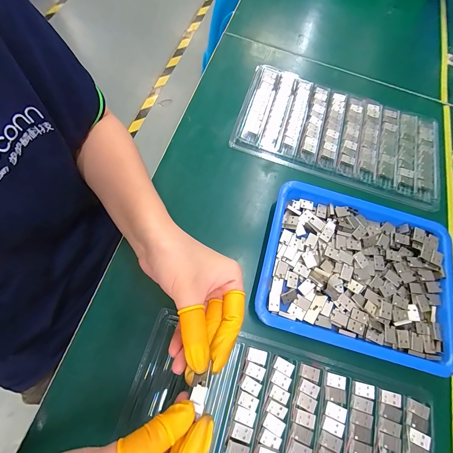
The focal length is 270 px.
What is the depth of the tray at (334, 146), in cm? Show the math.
Opposite edges: (242, 104), (438, 169)
True size ≈ 29.7 cm
Size in pixels = √((438 − 242)² + (169 − 104)²) = 206 px
Depth = focal length × true size ÷ size in pixels = 270 × 29.7 ÷ 206 = 38.9 cm
